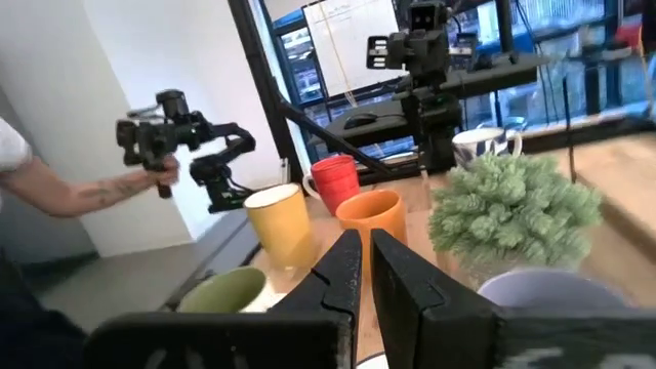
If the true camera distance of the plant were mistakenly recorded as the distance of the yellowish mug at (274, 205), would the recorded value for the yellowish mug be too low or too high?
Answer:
too low
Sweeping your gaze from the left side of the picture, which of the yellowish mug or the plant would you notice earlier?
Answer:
the yellowish mug
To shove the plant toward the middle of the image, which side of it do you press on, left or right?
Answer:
right
